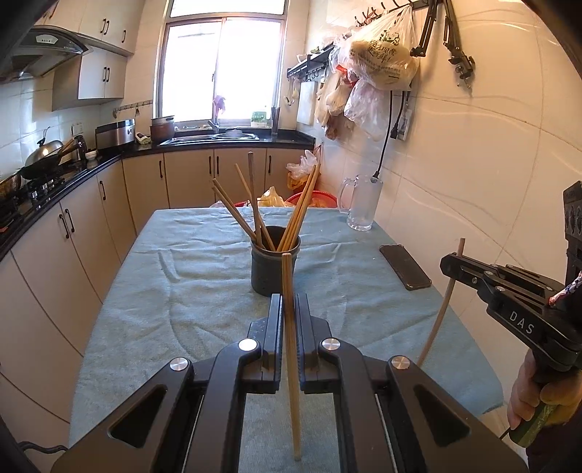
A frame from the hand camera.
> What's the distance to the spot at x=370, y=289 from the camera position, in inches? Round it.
17
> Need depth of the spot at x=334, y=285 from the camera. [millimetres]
429
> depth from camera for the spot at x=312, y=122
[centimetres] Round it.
148
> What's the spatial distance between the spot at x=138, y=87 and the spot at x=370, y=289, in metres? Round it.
2.30
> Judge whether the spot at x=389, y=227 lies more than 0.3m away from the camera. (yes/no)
Yes.
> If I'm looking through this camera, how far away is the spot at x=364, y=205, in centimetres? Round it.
61
